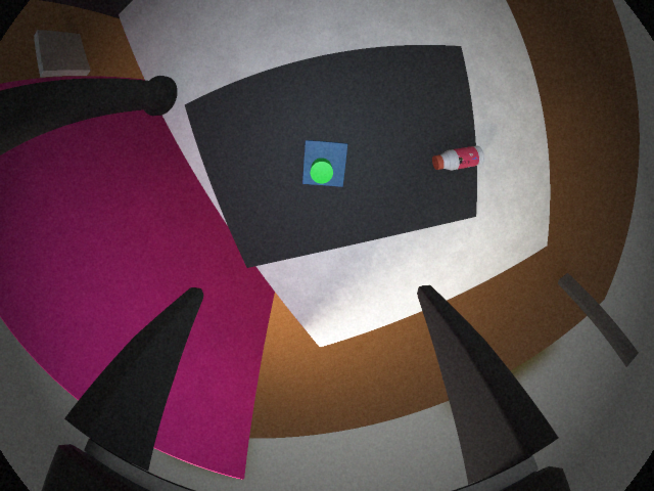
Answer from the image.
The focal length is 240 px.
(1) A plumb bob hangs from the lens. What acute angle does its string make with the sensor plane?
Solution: ~60°
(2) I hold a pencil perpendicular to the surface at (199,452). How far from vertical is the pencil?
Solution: ~90°
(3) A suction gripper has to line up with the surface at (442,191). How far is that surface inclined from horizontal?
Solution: ~0°
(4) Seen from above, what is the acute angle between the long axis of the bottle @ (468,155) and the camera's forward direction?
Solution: ~78°
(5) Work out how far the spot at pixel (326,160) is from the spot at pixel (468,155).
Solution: ~0.293 metres
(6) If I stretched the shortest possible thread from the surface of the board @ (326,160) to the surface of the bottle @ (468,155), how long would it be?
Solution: ~0.179 metres
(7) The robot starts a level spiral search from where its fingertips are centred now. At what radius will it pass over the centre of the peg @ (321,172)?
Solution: ~0.019 metres
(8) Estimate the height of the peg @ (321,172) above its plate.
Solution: ~0.045 metres
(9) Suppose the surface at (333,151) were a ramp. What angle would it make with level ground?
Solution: ~0°
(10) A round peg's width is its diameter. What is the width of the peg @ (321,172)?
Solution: ~0.040 metres
